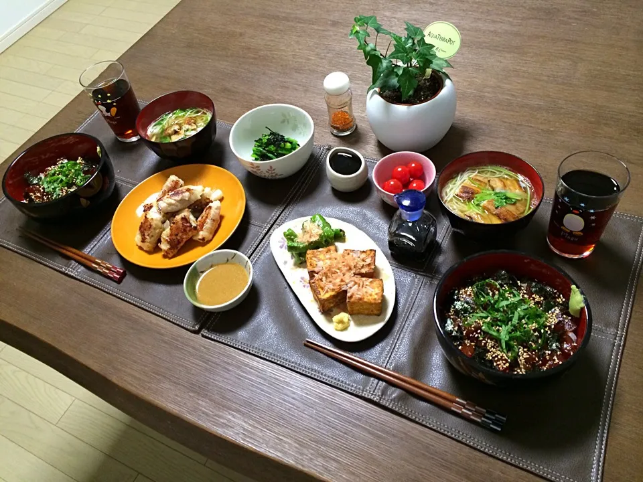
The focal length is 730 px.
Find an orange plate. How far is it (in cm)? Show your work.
Pixel: (191, 247)
Opposite edges: (114, 244), (242, 187)
Size in the image = √((242 - 114)² + (244 - 187)²) = 140 px
True size ≈ 17.6 cm
Depth = focal length × true size / size in the image = 730 × 17.6 / 140 = 91.8 cm
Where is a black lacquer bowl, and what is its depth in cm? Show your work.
Pixel: (518, 270)
Opposite edges: (433, 298), (590, 323)
Size in the image = √((590 - 433)² + (323 - 298)²) = 159 px
True size ≈ 15.7 cm
Depth = focal length × true size / size in the image = 730 × 15.7 / 159 = 72.1 cm
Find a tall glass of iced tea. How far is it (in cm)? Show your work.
Pixel: (585, 201)
Opposite edges: (563, 255), (605, 153)
Size in the image = √((605 - 563)² + (255 - 153)²) = 110 px
True size ≈ 11.5 cm
Depth = focal length × true size / size in the image = 730 × 11.5 / 110 = 76.3 cm
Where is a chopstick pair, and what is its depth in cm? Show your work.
Pixel: (416, 387)
Opposite edges: (305, 341), (502, 424)
Size in the image = √((502 - 305)² + (424 - 341)²) = 214 px
True size ≈ 20.8 cm
Depth = focal length × true size / size in the image = 730 × 20.8 / 214 = 71.0 cm
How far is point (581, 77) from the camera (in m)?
0.961
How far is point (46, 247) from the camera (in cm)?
92.9
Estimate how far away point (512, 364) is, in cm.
68.2
